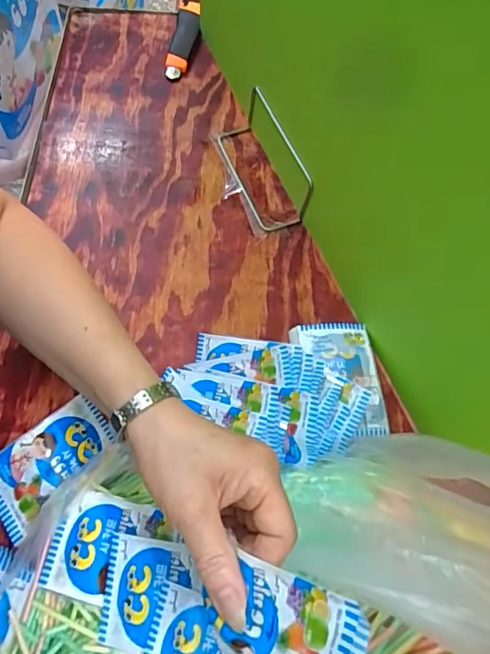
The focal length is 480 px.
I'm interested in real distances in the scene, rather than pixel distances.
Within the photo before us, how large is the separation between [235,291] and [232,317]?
3.0 centimetres

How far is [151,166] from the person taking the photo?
1.846 ft

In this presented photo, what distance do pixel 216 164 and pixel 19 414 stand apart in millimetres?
354

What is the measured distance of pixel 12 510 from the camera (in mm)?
413

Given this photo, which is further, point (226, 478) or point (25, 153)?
point (25, 153)

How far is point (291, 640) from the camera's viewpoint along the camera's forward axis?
0.268 m

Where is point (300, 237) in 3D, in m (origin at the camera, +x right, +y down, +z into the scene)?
(0.061, -0.108, 0.553)

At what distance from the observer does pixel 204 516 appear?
29.1cm

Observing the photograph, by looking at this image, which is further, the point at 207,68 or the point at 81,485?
the point at 207,68

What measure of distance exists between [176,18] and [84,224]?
1.235ft

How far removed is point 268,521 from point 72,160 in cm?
46.2

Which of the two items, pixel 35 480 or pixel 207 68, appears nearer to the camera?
pixel 35 480

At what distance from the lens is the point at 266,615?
0.282m

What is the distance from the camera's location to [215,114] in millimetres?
600

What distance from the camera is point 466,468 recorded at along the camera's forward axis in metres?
0.345

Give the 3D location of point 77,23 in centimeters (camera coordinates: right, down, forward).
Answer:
(-25.3, -46.0, 63.5)

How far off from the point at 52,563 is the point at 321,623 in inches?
9.00

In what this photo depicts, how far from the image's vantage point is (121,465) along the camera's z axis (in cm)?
42.9

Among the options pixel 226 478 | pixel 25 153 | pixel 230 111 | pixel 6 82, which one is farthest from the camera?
pixel 25 153

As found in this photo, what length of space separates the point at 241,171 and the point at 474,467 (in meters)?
0.396

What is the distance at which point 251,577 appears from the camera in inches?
11.40

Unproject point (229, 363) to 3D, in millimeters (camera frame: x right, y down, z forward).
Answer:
(-18, 27, 463)

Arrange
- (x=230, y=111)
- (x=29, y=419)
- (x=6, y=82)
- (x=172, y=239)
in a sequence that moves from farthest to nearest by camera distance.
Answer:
(x=6, y=82), (x=230, y=111), (x=172, y=239), (x=29, y=419)
